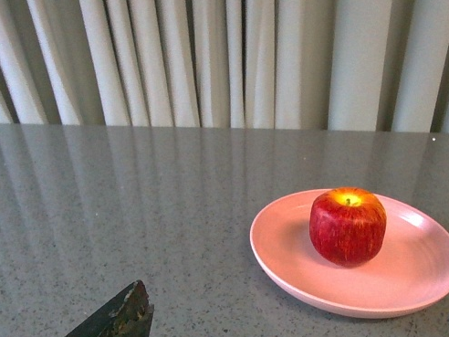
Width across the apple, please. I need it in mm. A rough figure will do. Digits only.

66

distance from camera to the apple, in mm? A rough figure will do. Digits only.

303

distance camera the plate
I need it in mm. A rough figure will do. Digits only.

335

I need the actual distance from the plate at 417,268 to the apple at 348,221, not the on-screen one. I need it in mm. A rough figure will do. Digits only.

91

